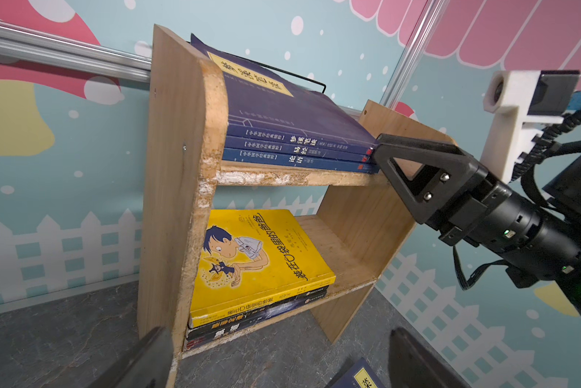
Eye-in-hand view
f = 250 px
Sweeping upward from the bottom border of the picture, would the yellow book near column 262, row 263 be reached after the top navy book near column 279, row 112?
No.
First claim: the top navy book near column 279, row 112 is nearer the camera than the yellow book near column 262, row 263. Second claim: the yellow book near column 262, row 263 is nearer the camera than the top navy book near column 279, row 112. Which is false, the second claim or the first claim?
The second claim.
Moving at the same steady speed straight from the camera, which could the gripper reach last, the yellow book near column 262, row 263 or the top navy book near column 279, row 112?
The yellow book.
